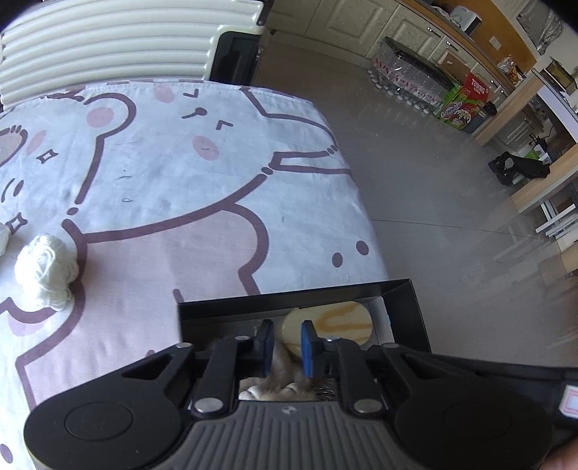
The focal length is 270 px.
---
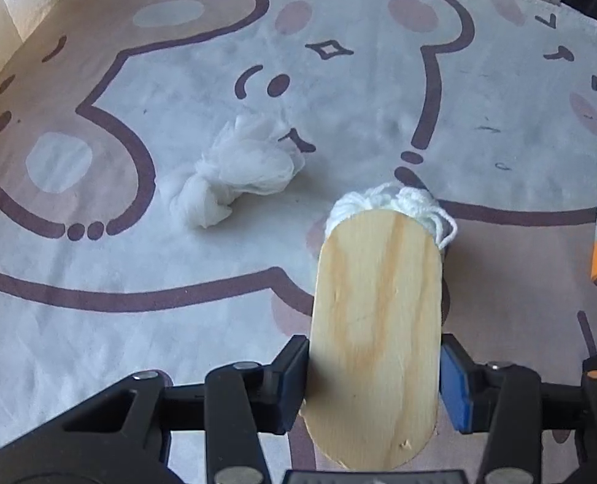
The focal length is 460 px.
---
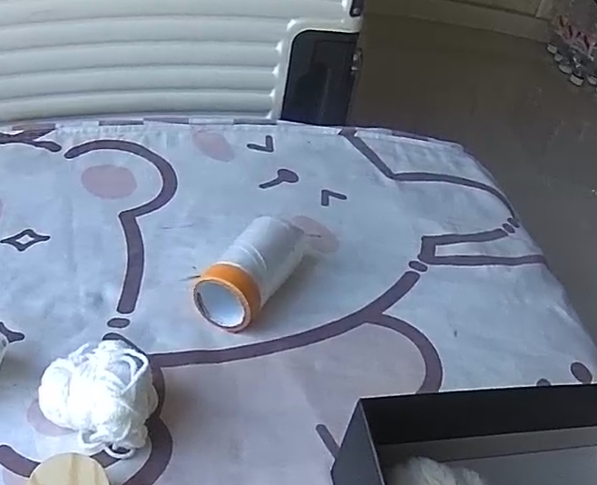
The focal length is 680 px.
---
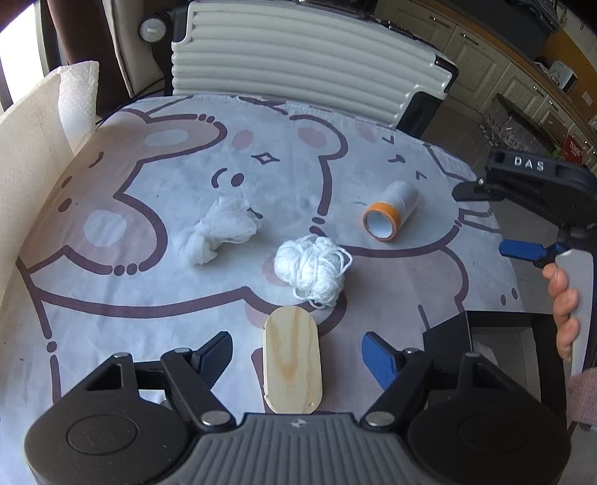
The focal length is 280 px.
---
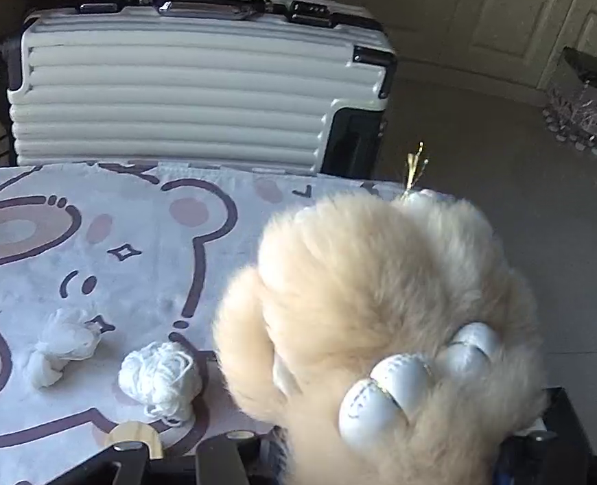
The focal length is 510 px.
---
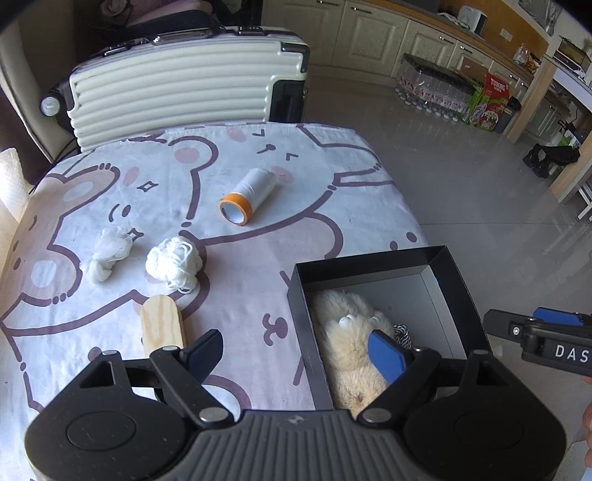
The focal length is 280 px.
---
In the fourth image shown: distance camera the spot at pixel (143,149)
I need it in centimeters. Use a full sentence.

The distance from the camera to the spot at pixel (143,149) is 31.9cm.

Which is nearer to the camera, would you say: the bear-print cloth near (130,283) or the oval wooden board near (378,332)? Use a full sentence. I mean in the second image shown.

Between the bear-print cloth near (130,283) and the oval wooden board near (378,332), the one closer to the camera is the oval wooden board.

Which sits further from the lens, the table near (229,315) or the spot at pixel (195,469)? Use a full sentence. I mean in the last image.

Of the pair the spot at pixel (195,469) and the table near (229,315), the one farther out is the table near (229,315).

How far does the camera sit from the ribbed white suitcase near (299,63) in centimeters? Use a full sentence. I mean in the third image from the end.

From where the picture was taken, the ribbed white suitcase near (299,63) is about 35.2cm away.

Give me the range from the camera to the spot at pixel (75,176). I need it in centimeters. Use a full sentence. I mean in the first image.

In camera coordinates, the spot at pixel (75,176) has a depth of 22.4cm.

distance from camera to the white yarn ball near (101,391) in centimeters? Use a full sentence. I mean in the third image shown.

The distance from the camera to the white yarn ball near (101,391) is 33.5cm.

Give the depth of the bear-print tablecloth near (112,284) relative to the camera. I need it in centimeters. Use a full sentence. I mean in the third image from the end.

The range from the camera to the bear-print tablecloth near (112,284) is 22.9cm.

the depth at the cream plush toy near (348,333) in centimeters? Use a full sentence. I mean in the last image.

The camera is separated from the cream plush toy near (348,333) by 23.1cm.

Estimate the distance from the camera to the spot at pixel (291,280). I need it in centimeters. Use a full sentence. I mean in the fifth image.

Measured from the camera, the spot at pixel (291,280) is 11.3cm away.

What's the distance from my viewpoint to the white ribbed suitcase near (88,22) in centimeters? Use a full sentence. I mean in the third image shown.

Relative to the camera, the white ribbed suitcase near (88,22) sits at a depth of 55.2cm.

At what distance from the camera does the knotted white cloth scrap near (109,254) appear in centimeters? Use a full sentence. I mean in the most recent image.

The depth of the knotted white cloth scrap near (109,254) is 27.5cm.

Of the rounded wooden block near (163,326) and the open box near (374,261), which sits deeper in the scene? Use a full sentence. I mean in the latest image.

Comparing how far the rounded wooden block near (163,326) and the open box near (374,261) are from the camera, the farther is the open box.

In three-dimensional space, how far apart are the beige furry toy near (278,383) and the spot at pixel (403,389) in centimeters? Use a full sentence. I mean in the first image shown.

Measured in 3D, the distance from the beige furry toy near (278,383) to the spot at pixel (403,389) is 11.8cm.

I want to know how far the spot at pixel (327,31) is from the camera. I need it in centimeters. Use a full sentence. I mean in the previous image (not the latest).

Measured from the camera, the spot at pixel (327,31) is 59.4cm away.

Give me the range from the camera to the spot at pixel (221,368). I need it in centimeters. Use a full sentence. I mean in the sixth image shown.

The picture puts the spot at pixel (221,368) at a depth of 26.7cm.

